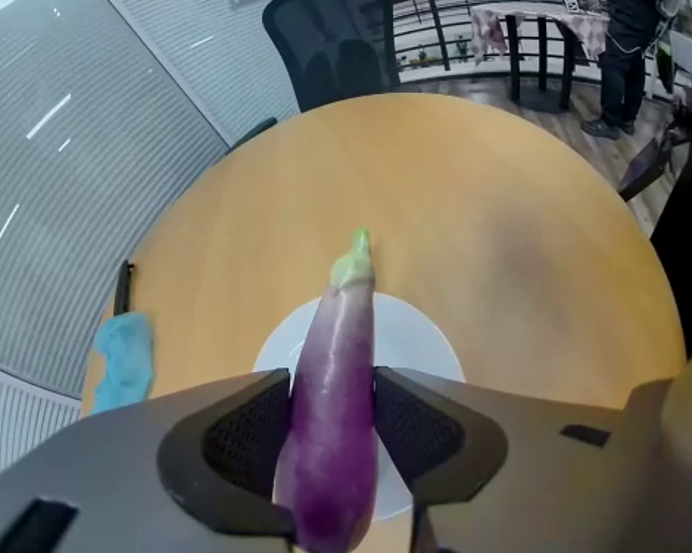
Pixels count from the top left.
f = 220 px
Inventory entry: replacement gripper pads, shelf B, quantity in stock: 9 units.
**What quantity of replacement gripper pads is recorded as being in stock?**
9 units.

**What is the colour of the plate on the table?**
The plate is white.

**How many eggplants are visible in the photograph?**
One eggplant.

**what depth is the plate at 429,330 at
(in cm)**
roughly 14.1 centimeters

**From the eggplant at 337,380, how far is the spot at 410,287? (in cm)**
roughly 9.6 centimeters

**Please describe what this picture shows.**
A gripper holds an eggplant above a plate on a round wooden table, with an office chair and a person standing in the background.

